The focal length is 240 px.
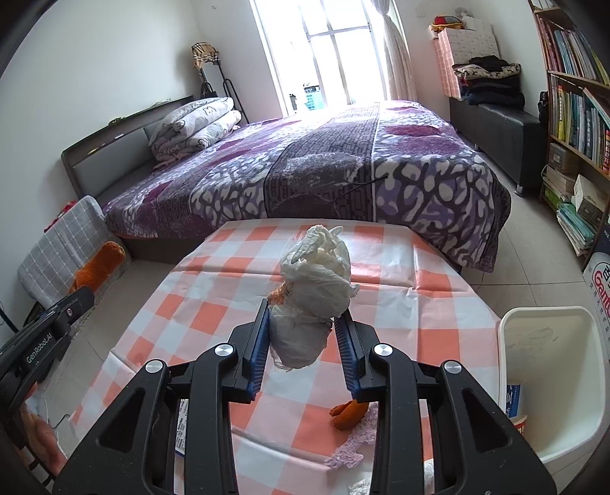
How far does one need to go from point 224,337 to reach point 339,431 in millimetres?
206

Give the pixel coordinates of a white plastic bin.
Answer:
(549, 385)

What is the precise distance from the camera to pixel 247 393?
0.202 feet

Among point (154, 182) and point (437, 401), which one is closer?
point (437, 401)

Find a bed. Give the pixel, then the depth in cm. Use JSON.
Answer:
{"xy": [343, 171], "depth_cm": 47.6}

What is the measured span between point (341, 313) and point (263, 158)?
62.5 centimetres

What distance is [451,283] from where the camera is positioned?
0.297 metres

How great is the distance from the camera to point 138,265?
1094mm

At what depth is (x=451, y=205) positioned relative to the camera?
0.392 m

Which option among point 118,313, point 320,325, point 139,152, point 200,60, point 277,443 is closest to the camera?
point 320,325

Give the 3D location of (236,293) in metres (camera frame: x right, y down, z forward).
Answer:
(-0.112, 0.072, 0.369)

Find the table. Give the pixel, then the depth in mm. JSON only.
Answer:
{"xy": [214, 305], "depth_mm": 363}

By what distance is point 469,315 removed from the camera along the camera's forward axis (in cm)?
24.3

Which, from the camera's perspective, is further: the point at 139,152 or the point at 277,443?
the point at 139,152

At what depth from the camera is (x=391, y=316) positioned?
277 mm

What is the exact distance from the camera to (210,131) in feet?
4.822

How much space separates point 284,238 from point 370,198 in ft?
0.636

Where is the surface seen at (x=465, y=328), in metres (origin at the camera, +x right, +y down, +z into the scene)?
(0.198, 0.099, 0.229)

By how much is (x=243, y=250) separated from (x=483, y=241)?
0.500 m

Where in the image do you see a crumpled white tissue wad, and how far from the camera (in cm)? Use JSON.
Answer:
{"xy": [315, 293], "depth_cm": 9.4}

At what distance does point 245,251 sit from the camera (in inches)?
17.70
